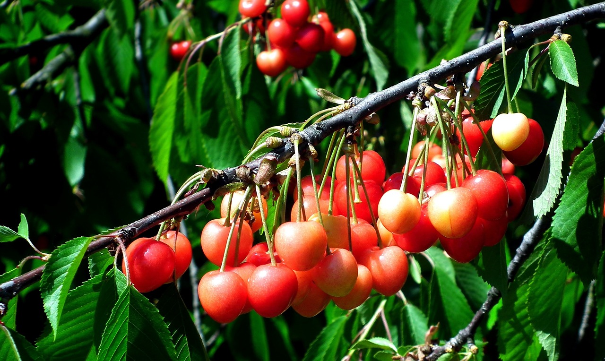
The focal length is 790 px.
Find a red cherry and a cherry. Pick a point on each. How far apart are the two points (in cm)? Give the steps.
Red cherry: pixel (272, 289), depth ≈ 33.6 cm
Cherry: pixel (149, 263), depth ≈ 35.4 cm
Difference in the image plane ≈ 5.6 cm
Depth difference = 35.4 − 33.6 = 1.8 cm
Total distance = √(difference in the image plane² + depth difference²) = √(5.6² + 1.8²) = 5.9 cm
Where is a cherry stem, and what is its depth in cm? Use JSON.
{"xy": [505, 68], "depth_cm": 37.3}
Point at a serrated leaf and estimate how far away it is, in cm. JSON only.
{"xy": [550, 169], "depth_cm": 36.6}
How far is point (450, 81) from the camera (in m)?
0.384
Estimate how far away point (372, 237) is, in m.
0.372
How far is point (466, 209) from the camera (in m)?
0.340
